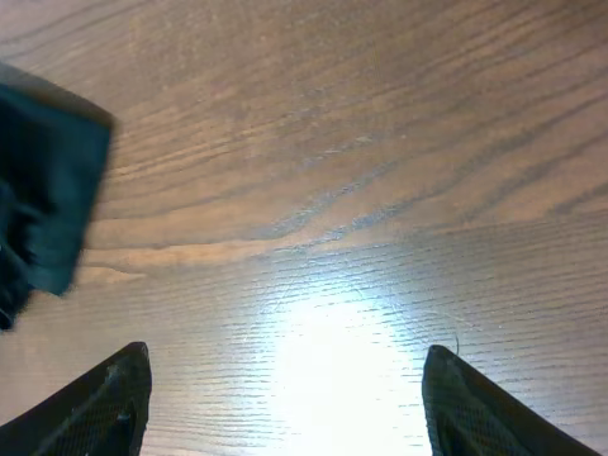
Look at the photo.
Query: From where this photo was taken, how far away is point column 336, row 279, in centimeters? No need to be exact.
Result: Approximately 27 cm.
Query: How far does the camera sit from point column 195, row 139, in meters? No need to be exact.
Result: Approximately 0.29 m.
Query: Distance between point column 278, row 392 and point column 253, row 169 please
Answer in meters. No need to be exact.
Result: Approximately 0.16 m.
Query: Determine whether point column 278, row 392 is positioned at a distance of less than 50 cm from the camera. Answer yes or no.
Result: Yes.
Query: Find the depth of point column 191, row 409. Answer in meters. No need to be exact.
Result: Approximately 0.33 m.
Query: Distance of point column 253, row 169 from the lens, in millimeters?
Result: Approximately 279 mm.
